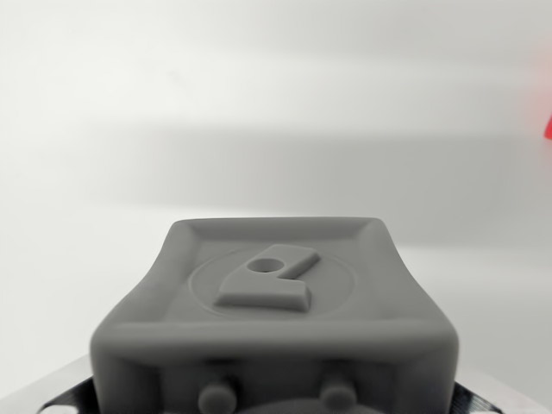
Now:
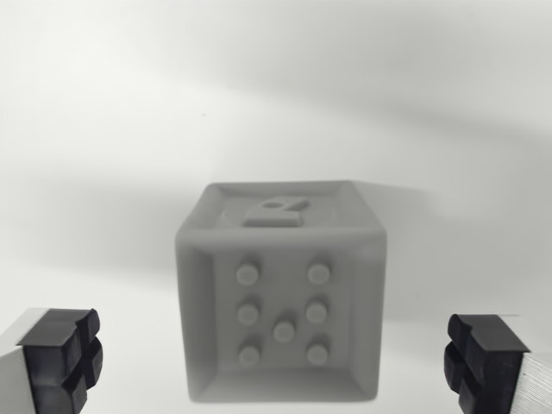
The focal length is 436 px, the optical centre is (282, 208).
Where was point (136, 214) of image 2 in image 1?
out of view
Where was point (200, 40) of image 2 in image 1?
out of view
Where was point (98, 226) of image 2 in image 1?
out of view
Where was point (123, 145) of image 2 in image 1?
out of view
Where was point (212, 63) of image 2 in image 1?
[11, 142]
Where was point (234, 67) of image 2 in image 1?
[26, 142]
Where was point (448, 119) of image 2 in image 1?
[183, 152]
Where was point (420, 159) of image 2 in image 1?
[174, 182]
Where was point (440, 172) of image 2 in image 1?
[190, 188]
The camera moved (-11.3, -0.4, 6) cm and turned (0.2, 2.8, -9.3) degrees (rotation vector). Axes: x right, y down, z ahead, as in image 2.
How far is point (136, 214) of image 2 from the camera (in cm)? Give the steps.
Match in image 1: out of view, so can't triangulate
Depth ≈ 16.6 cm
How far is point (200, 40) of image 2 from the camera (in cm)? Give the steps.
Match in image 1: out of view, so can't triangulate
Depth ≈ 14.9 cm
